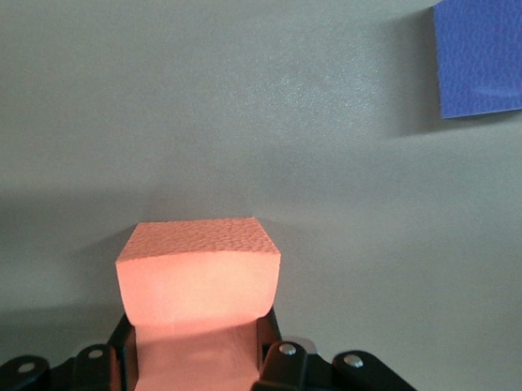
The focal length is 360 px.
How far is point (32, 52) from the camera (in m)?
0.18
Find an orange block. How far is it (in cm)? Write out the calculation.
Position in the image: (198, 280)
Endpoints: (128, 318), (268, 311)
Apparent size = √((268 - 128)² + (318 - 311)²) = 140 px
True size ≈ 5.3 cm
Depth = focal length · true size / apparent size = 360 · 5.3 / 140 = 13.6 cm
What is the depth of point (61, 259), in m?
0.19
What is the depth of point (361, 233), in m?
0.20
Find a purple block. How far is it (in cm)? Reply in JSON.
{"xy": [479, 20], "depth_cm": 16.3}
